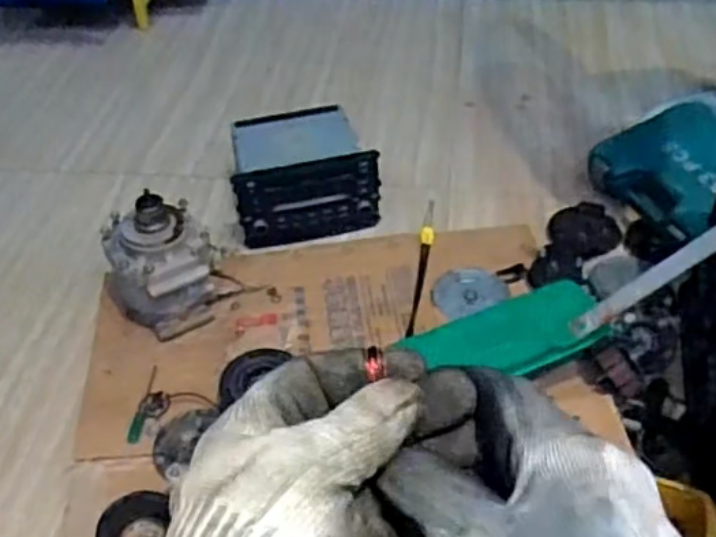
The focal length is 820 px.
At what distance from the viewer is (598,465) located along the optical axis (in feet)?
0.891

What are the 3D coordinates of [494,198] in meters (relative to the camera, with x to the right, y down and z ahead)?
(0.215, -0.111, 1.299)

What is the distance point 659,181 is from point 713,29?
2.067ft

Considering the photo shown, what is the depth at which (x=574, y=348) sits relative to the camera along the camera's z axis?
3.247 ft

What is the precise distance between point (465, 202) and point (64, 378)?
0.651 meters

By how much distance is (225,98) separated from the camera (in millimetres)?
1598

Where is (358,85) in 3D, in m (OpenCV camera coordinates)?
(0.000, -0.359, 1.600)

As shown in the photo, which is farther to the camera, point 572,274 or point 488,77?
point 488,77

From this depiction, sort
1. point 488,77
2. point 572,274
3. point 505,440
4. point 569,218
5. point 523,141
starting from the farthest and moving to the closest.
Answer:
point 488,77, point 523,141, point 569,218, point 572,274, point 505,440

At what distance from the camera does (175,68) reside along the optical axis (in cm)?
171.0

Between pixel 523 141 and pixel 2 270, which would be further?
pixel 523 141

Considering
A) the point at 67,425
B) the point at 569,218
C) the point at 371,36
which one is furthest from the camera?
the point at 371,36

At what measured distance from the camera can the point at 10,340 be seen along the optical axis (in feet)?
3.703

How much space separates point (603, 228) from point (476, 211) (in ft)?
0.617

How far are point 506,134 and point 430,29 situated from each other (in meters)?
0.429

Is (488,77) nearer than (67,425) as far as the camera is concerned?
No

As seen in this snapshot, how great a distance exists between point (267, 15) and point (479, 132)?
2.182 ft

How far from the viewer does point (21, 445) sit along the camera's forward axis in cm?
100.0

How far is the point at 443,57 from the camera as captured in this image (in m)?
1.651

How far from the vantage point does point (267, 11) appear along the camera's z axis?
185.1 cm

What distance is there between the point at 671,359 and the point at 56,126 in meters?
1.181

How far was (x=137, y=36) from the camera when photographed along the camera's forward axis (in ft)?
6.035

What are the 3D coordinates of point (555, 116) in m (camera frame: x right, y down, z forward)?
(0.345, -0.266, 1.443)
